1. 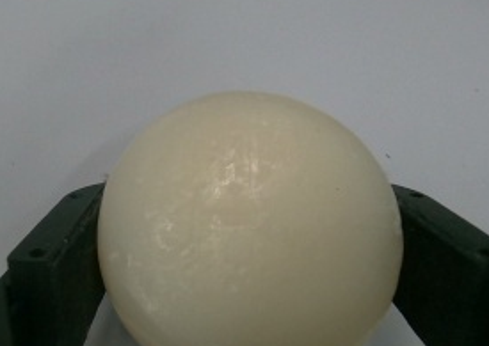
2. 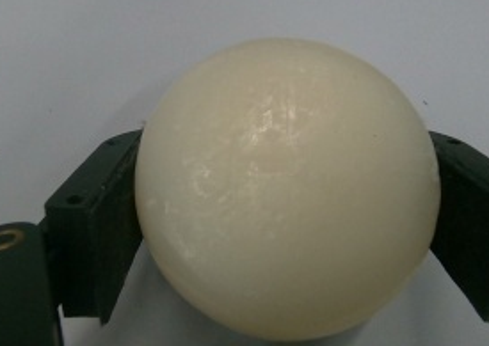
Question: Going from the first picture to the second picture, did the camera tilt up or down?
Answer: down

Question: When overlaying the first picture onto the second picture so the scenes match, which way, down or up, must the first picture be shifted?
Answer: up

